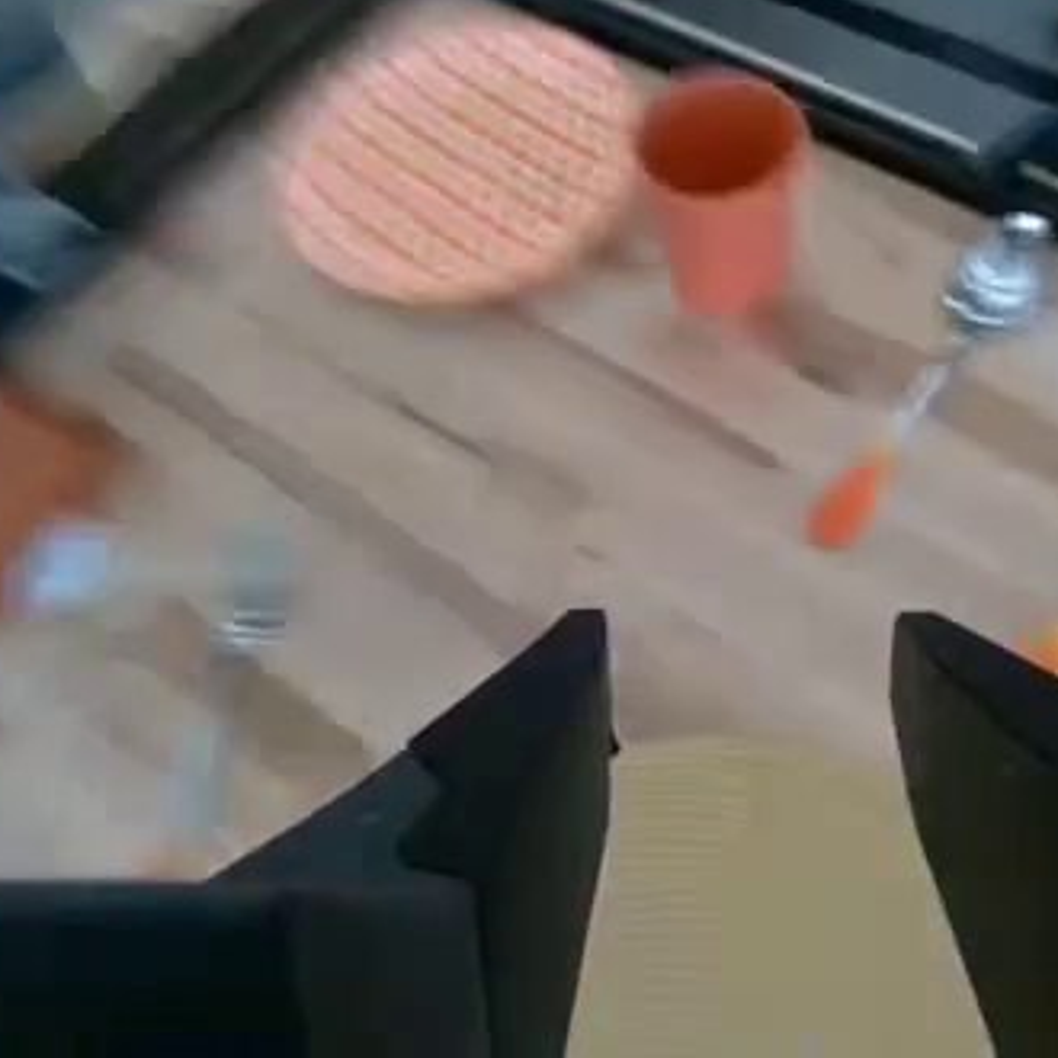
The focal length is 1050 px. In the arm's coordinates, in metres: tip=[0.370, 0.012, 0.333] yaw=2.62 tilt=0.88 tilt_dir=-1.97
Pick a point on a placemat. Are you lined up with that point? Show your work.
Placemat: pixel (764, 899)
Where the gripper would land if lowered vertically: (819, 962)
Gap right in the image: about -0.021 m
Gap up in the image: about 0.024 m
Image right, in the arm's axes = (cos(yaw), sin(yaw)) = (cos(2.62), sin(2.62)) = (-0.867, 0.498)
Image up, in the arm's axes = (-sin(yaw), cos(yaw)) = (-0.498, -0.867)
Move = gap right * image right + gap up * image up = -0.021 * (-0.867, 0.498) + 0.024 * (-0.498, -0.867) = (0.006, -0.031) m
New position = tip + move = (0.370, 0.012) + (0.006, -0.031) = (0.376, -0.019) m
Distance to move = sqrt(0.006^2 + (-0.031)^2) = 0.032 m
Lined up (within 0.02 m)? 0.032 >= 0.02, so no
